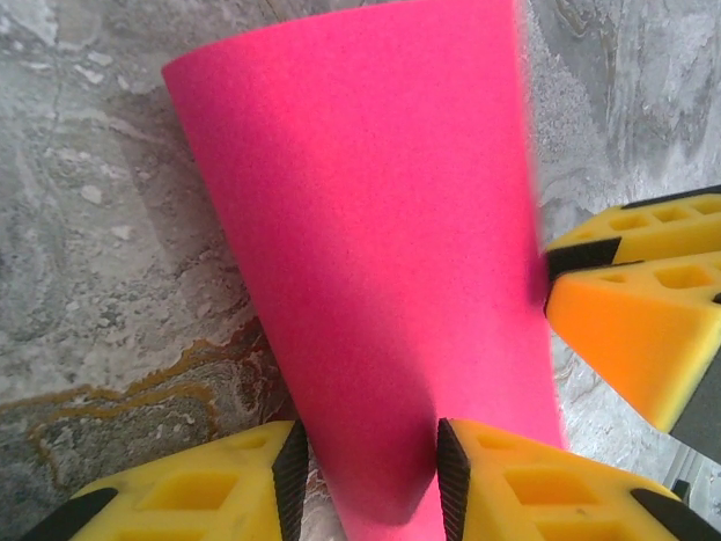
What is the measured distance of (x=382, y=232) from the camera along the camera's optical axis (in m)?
0.07

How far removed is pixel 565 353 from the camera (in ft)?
0.67

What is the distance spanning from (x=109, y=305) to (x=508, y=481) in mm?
67

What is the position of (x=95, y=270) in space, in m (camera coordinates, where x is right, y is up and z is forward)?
(-0.040, 0.000, 0.069)

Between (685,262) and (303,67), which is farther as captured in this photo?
(685,262)

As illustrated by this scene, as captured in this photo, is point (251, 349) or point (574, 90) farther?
point (574, 90)

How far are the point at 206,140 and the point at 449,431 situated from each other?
63mm

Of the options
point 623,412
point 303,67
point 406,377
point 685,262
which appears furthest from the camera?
point 623,412

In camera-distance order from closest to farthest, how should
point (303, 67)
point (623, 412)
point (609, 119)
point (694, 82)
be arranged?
point (303, 67)
point (609, 119)
point (623, 412)
point (694, 82)

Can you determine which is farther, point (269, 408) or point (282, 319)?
point (269, 408)

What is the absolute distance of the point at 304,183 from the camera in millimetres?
65

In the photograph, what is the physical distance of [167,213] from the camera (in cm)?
7.6

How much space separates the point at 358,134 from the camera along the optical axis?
0.224 feet

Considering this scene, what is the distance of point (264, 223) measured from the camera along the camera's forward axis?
2.61 inches

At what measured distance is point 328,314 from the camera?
0.238 ft

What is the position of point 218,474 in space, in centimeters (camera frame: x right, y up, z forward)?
(-2.2, -3.1, 6.9)

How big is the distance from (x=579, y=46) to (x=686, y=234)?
102 mm

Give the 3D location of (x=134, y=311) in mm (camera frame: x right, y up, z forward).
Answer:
(-37, -7, 74)

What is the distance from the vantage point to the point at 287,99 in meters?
0.06

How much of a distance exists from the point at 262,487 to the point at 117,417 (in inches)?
1.12

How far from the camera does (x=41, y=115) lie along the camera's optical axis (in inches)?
2.47

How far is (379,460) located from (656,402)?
0.228ft

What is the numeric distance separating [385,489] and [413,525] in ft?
0.05
